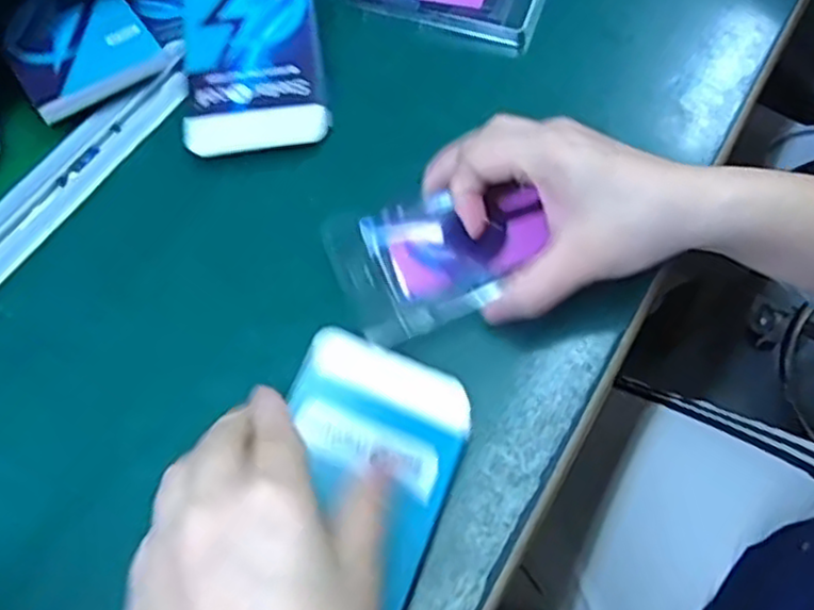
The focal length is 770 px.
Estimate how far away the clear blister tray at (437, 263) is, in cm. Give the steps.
Edge pixels: (342, 288), (545, 212)
Actual size ≈ 10.9 cm
Size in pixels = √((545 - 342)² + (288 - 212)²) = 217 px
Distance from the camera = focal length × actual size / size in pixels = 770 × 10.9 / 217 = 38.7 cm
